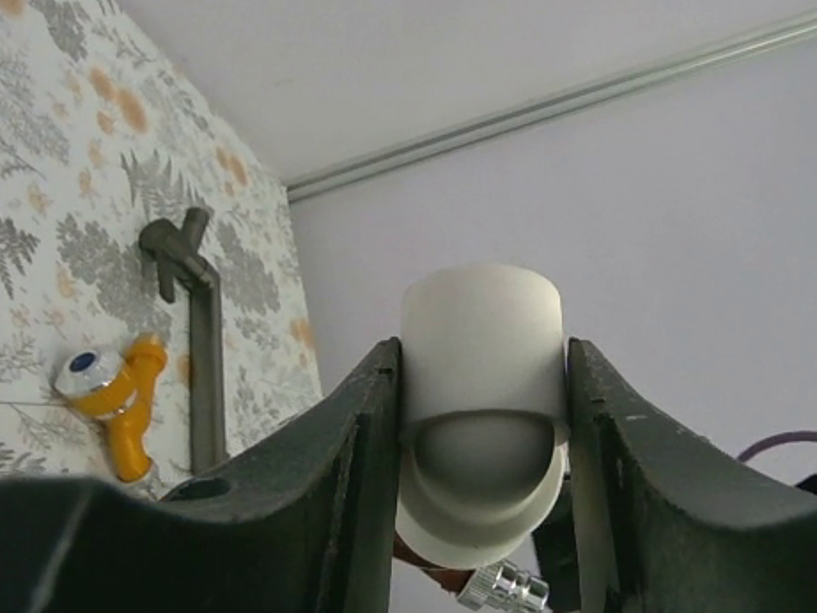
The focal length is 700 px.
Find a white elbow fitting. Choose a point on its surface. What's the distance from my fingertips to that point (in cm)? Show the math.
Where the fingertips would meet: pixel (488, 363), depth ≈ 14.9 cm
White elbow fitting: pixel (484, 433), depth ≈ 12.6 cm
Forward = object depth - fingertip depth = 12.6 - 14.9 = -2.3 cm
Right of the fingertips ≈ 0.0 cm
Down from the fingertips ≈ 1.0 cm
Total distance = √(forward² + right² + down²) = √((-2.3)² + 0.0² + 1.0²) = 2.5 cm
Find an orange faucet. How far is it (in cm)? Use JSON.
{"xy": [107, 385], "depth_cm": 40.8}
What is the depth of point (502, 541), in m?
0.135
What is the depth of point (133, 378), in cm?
43.0
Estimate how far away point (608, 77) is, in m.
1.005
